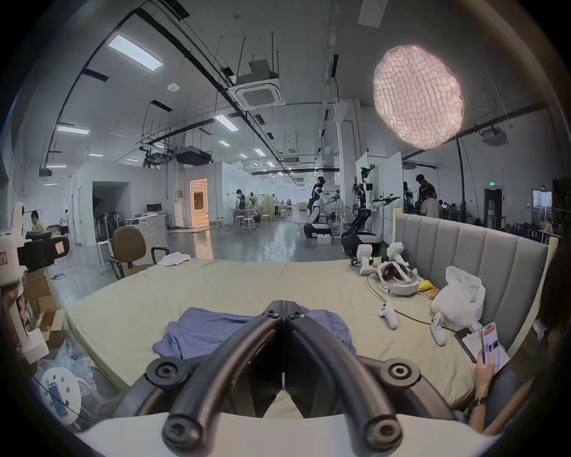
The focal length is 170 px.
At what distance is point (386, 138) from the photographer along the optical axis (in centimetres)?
597.6

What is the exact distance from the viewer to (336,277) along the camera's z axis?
3.138ft

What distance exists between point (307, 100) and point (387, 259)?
22.222 feet

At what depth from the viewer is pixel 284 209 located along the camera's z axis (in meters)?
7.34

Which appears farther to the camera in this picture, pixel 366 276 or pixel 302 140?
pixel 302 140

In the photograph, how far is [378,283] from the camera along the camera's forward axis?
2.682 ft

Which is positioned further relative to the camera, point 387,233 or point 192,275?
point 387,233

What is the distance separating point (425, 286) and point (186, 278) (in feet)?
4.57

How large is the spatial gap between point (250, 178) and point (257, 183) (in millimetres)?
396

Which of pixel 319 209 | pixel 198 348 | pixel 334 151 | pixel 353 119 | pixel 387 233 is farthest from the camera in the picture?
pixel 334 151

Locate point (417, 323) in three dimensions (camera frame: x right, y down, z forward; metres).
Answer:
(0.505, 0.361, 0.447)

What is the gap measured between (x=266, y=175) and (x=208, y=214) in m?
3.23

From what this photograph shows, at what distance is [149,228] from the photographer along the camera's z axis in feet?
7.13

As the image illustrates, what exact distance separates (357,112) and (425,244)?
6767 mm

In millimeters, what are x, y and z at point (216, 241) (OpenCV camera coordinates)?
(-1957, 350, 4533)

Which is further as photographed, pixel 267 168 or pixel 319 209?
pixel 267 168

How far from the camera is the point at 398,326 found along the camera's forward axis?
0.46 metres

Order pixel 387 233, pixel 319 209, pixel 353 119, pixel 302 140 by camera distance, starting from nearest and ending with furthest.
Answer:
pixel 387 233, pixel 319 209, pixel 353 119, pixel 302 140

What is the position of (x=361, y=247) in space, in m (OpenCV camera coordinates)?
(0.486, 0.117, 1.009)

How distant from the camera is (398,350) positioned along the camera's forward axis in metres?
0.36

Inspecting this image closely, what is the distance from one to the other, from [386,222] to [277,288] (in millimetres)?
3188

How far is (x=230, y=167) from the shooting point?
23.667 feet

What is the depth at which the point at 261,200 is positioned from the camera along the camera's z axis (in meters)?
7.31
